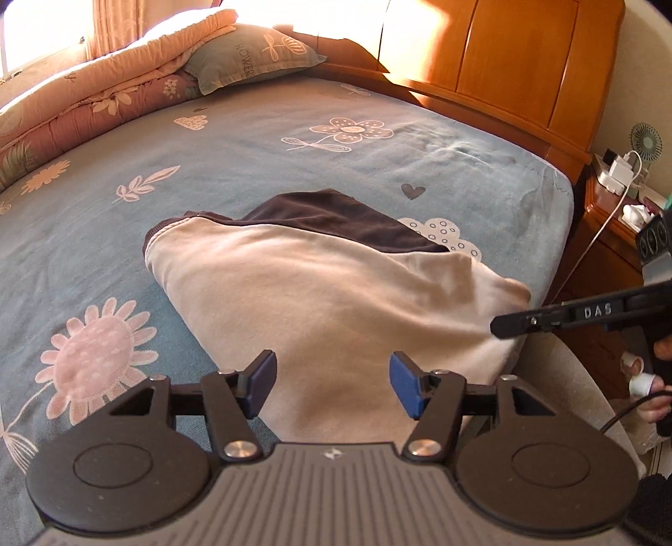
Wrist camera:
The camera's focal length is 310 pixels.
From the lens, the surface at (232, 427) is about 7 cm away.
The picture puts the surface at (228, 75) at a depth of 70 cm.
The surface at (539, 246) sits 36 cm from the camera.
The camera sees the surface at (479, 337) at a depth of 21 cm.
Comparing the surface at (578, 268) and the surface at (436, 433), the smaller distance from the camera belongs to the surface at (436, 433).
